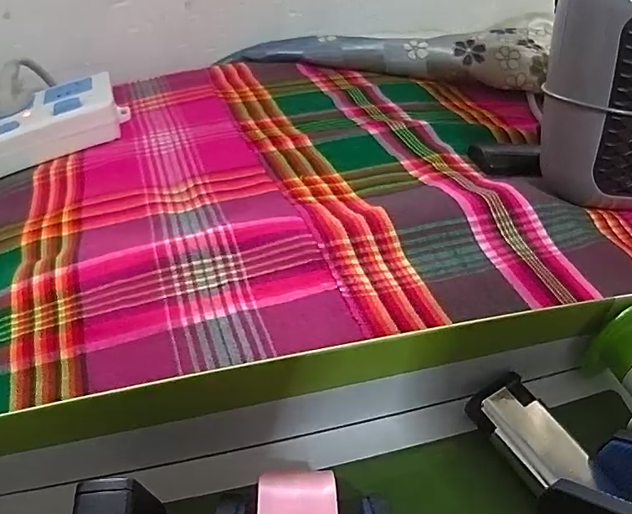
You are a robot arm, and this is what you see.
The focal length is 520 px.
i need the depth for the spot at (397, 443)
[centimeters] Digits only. 13.4
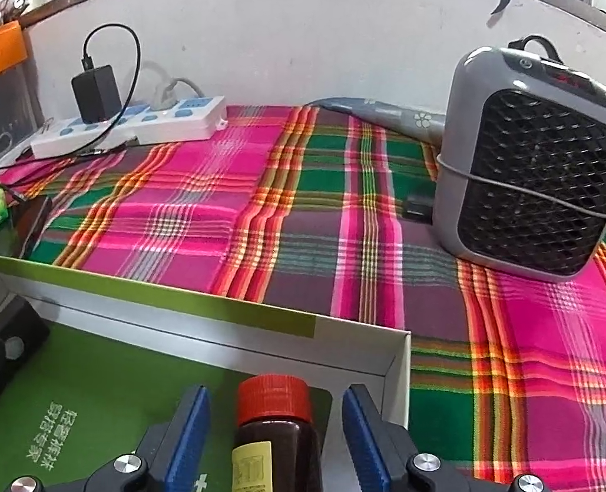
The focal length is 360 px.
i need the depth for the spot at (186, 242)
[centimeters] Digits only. 22.4
